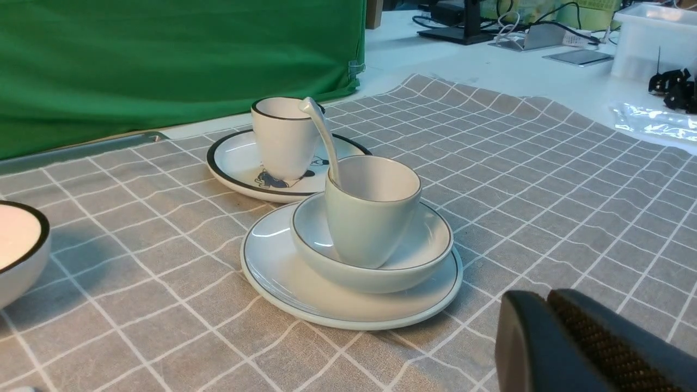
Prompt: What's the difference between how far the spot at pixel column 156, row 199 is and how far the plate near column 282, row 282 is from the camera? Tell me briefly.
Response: Roughly 10.9 centimeters.

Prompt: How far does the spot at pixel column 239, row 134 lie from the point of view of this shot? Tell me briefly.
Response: About 59.9 centimeters.

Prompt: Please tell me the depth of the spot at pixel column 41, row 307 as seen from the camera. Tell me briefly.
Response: Estimated at 34.5 centimeters.

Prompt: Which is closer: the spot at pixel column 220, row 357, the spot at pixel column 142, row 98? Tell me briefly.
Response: It's the spot at pixel column 220, row 357.

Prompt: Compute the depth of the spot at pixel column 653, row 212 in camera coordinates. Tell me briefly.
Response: Its depth is about 57.7 centimeters.

